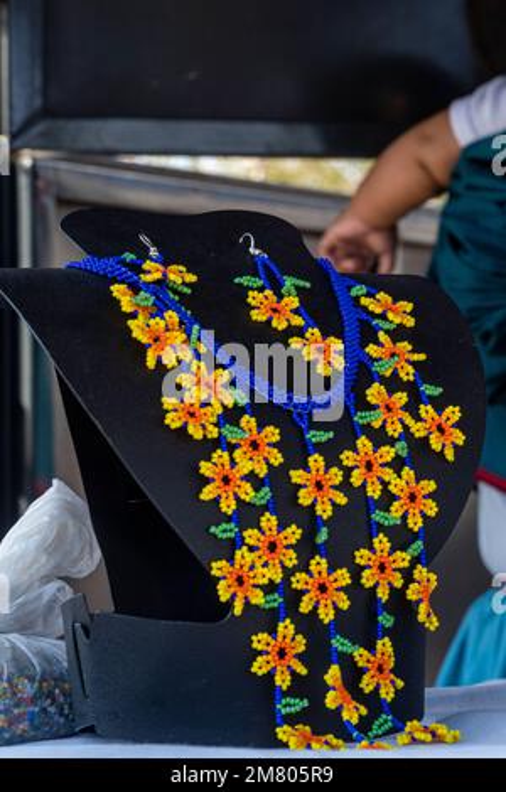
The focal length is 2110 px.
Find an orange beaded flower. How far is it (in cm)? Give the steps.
Position in the image: (279, 654)
Edge pixels: (279, 684), (285, 619)
Size in the image = sqrt((285 - 279)**2 + (684 - 619)**2) = 65 px
Actual size ~ 3.4 cm
Depth = focal length * actual size / size in the image = 2110 * 3.4 / 65 = 110.4 cm
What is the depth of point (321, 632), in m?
1.098
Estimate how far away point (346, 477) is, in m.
1.107
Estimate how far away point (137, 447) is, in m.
1.073
